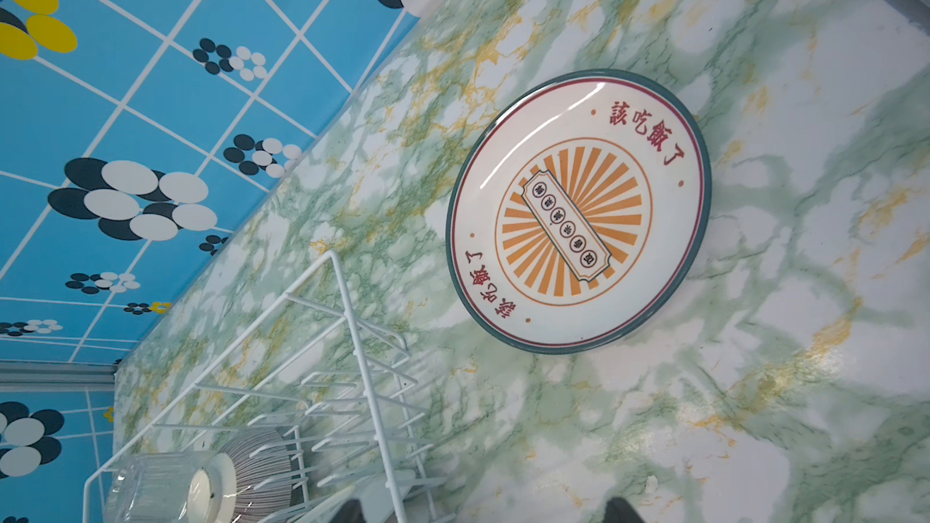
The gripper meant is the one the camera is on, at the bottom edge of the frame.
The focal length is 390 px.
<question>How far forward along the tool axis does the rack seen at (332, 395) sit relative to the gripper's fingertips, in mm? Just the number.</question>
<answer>268</answer>
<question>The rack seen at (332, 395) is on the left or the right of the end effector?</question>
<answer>left</answer>
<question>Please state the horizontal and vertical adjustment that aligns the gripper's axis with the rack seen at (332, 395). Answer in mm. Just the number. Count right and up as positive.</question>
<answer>[-157, -189]</answer>
